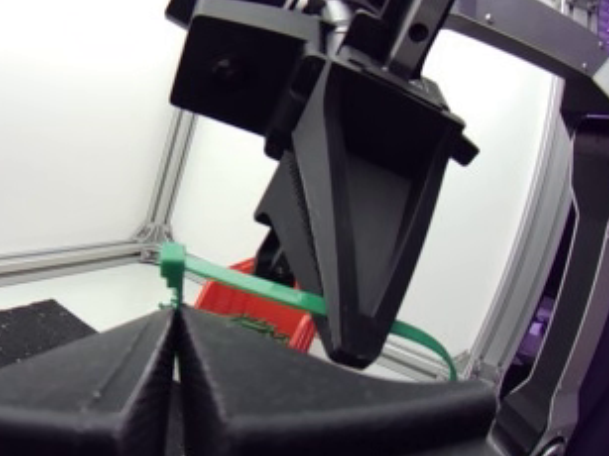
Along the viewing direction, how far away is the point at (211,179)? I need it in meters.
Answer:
Its depth is about 0.91 m.
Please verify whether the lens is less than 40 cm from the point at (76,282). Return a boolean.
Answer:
false
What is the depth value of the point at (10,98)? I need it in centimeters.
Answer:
52 cm or so.
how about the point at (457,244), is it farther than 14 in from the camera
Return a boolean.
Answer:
true
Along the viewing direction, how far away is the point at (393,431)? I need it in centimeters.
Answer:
That's 4 cm.
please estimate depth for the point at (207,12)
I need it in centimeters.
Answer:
Roughly 15 cm from the viewpoint.
